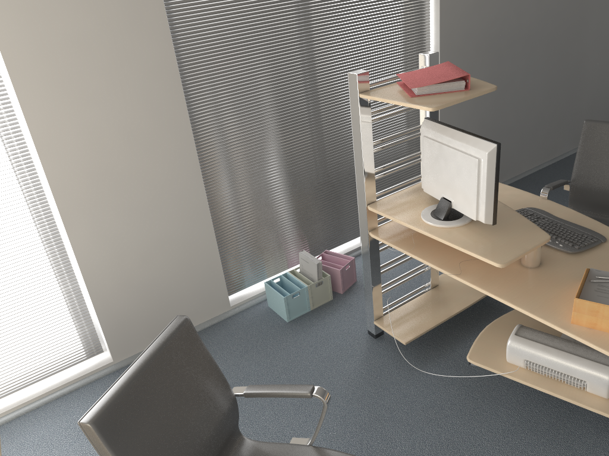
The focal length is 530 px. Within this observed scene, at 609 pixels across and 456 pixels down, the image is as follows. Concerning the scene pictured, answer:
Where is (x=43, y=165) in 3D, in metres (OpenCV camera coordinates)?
(-1.29, -0.31, 2.61)

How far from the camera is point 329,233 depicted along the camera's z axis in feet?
12.9

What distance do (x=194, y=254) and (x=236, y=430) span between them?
1.49 meters

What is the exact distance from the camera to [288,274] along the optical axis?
3.56 metres

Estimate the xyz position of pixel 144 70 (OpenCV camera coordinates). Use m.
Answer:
(-0.83, -0.82, 2.74)

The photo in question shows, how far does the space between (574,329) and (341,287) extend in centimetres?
179

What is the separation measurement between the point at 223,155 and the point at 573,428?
2.35 m

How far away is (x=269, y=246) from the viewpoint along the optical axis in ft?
12.0

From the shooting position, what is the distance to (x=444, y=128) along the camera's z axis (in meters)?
2.44

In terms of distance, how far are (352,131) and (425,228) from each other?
1.98ft

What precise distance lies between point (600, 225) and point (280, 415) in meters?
1.87

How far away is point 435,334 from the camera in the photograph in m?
3.13

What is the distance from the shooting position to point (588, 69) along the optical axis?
5050 millimetres

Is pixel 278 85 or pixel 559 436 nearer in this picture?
pixel 559 436

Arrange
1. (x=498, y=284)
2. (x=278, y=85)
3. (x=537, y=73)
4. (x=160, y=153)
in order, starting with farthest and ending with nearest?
(x=537, y=73) > (x=278, y=85) > (x=160, y=153) > (x=498, y=284)

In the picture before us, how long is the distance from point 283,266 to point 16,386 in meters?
1.79

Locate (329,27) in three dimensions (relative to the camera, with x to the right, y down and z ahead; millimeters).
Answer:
(157, -1279, 3359)

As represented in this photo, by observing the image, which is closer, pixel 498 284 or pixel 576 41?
pixel 498 284

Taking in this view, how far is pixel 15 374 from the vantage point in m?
2.93

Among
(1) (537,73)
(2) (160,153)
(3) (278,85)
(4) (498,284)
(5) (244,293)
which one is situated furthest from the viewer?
(1) (537,73)

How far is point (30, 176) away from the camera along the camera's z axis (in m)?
2.72

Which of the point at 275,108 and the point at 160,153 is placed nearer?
the point at 160,153

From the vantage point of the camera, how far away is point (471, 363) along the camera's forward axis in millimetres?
2516
